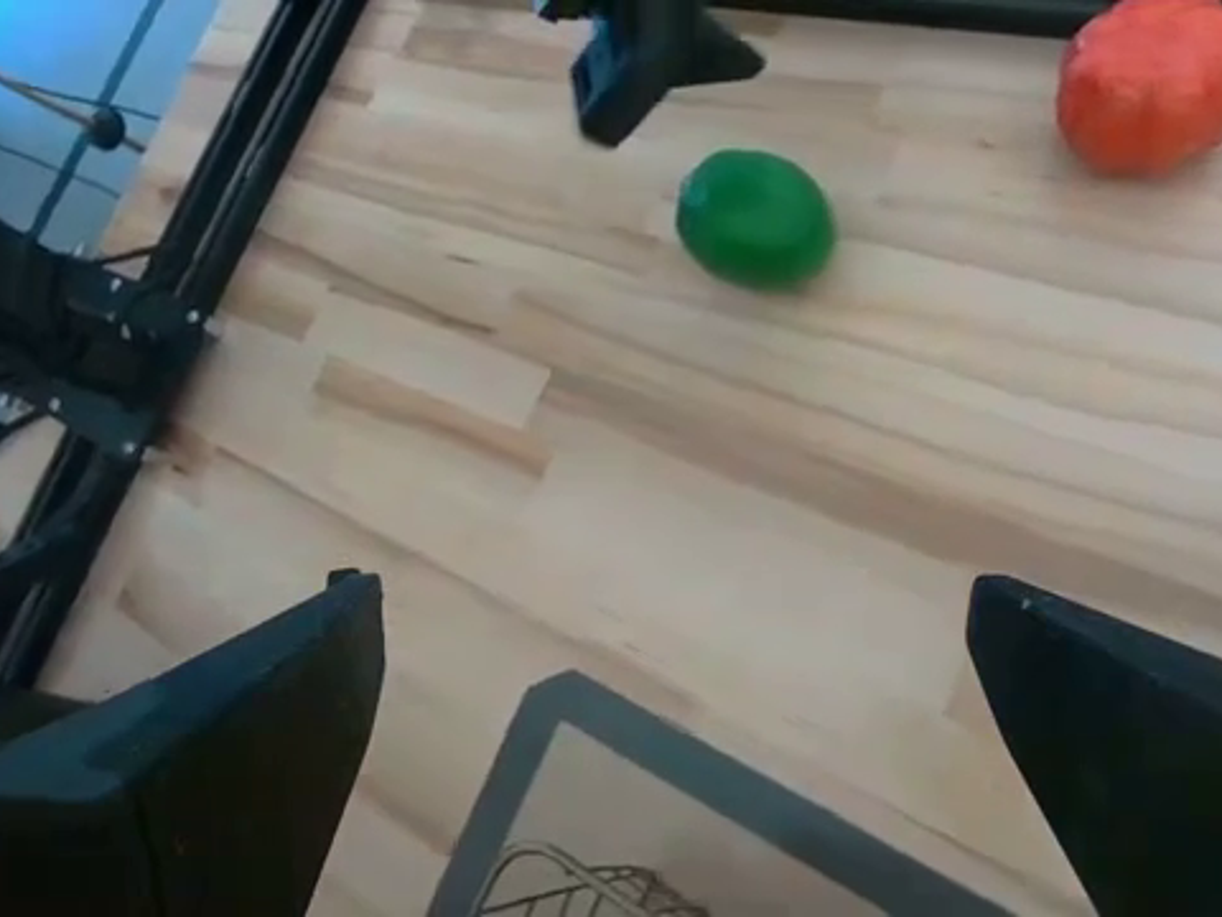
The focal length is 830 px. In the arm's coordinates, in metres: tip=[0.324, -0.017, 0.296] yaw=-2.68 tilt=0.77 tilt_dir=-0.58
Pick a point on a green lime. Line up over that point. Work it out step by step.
Green lime: at (752, 212)
Spot straight below the gripper: (930, 680)
Offset right in the picture ≈ -0.058 m
Offset up in the picture ≈ 0.225 m
Picture right, in the arm's axes = (cos(yaw), sin(yaw)) = (cos(-2.68), sin(-2.68)) = (-0.895, -0.445)
Picture up, in the arm's axes = (-sin(yaw), cos(yaw)) = (0.445, -0.895)
Move = offset right · picture right + offset up · picture up = -0.058 · (-0.895, -0.445) + 0.225 · (0.445, -0.895) = (0.152, -0.176) m
New position = tip + move = (0.324, -0.017) + (0.152, -0.176) = (0.476, -0.193) m
Length of the move = √(0.152² + (-0.176)²) = 0.233 m
Lined up before the move (within 0.02 m)? 0.233 ≥ 0.02, so no
